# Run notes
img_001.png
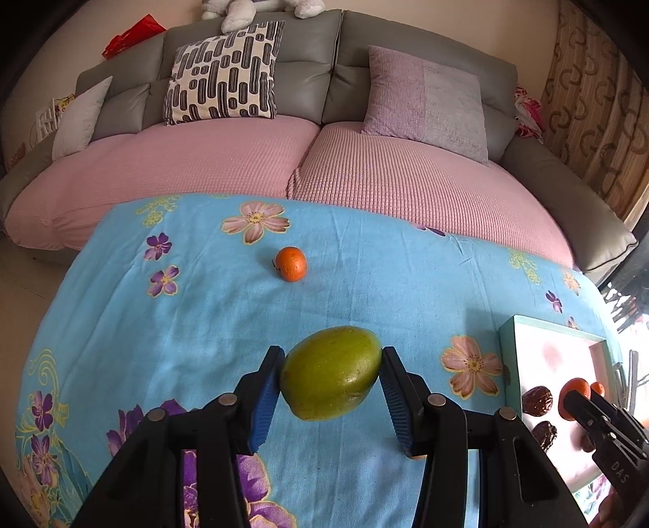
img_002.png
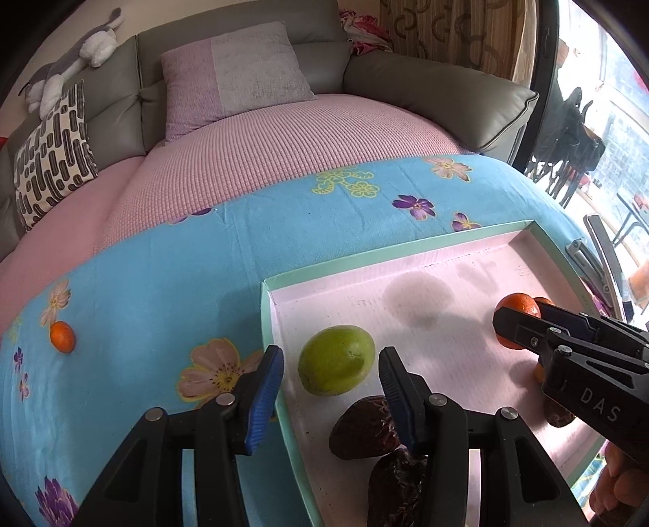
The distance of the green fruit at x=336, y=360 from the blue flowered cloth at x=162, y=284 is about 18.9 cm.
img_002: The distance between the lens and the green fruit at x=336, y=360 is 12.0 cm.
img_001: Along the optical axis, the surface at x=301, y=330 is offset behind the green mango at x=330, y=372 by 13.5 cm.
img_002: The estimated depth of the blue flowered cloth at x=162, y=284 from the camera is 20.6 cm.
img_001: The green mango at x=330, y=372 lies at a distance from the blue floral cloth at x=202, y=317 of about 17.8 cm.
